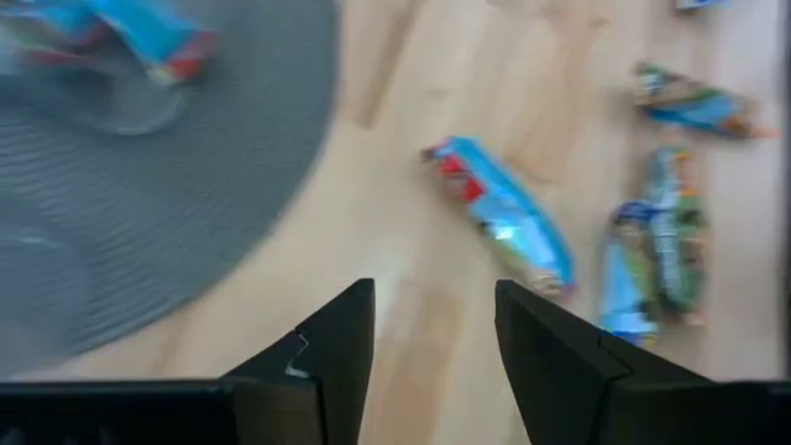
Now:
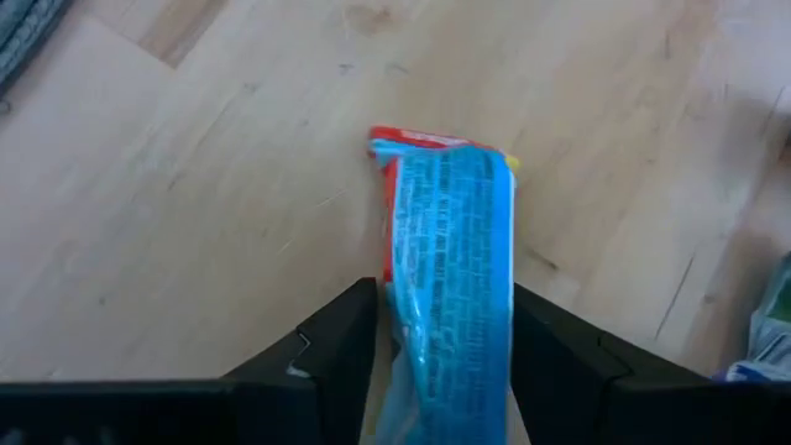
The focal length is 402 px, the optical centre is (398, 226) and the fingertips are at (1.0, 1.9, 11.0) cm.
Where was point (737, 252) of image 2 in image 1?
[629, 164]
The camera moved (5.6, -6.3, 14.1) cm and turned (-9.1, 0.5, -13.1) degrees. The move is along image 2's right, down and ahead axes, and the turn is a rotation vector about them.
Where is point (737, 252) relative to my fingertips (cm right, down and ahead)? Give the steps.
Same point in image 1: (629, 164)
Lens distortion: small
Corrected for the turn = (629, 164) rotated by (9.1, -0.5, 13.1) degrees = (646, 153)
Shift in y = 153 - 252 = -99 px
Pixels from centre = 153 - 226 = -73 px
Depth = (focal length · move down - pixels from centre · move ahead) / shift = (402 · (-6.3) - (-73) · 14.1) / (-99) = (-2532.6 - (-1029.3)) / (-99) = -1503.3 / (-99) = 15.2 cm
Right of the camera ≈ 13.0 cm
Down from the camera ≈ 1.0 cm
From the fingertips = (right, down, depth) - fingertips = (13.0, 1.0, 15.2) - (1.0, 1.9, 11.0) = (12.0, -0.9, 4.2) cm
Between the fingers? no
